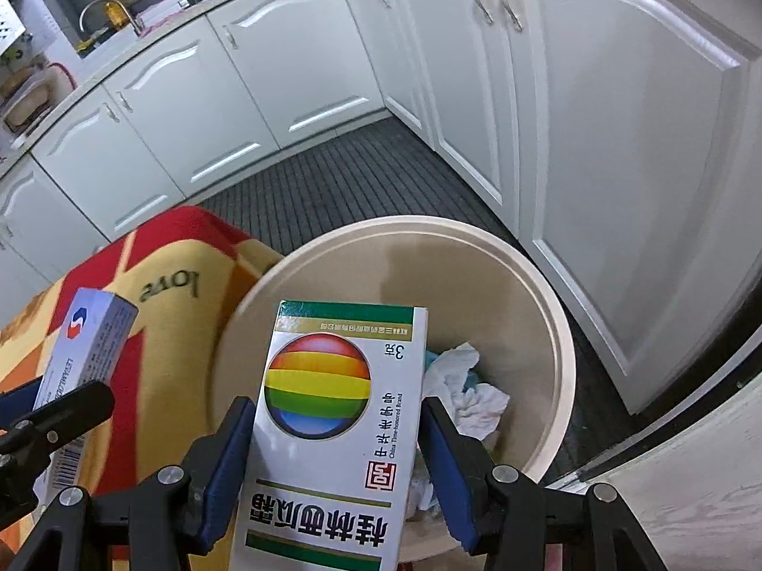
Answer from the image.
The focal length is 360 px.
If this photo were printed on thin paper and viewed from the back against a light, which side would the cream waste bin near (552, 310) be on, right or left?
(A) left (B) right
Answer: A
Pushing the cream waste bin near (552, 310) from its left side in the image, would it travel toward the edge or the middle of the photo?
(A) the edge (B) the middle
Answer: A
